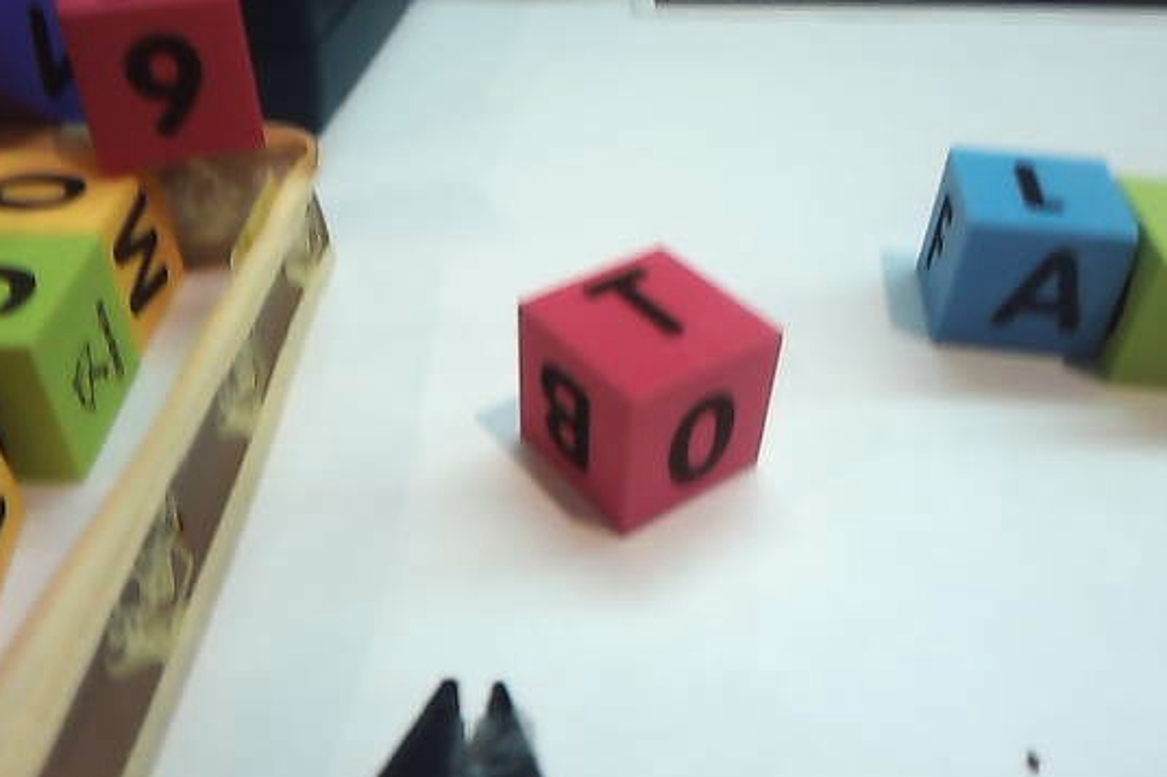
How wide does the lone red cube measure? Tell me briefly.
Looks like 7.9 cm.

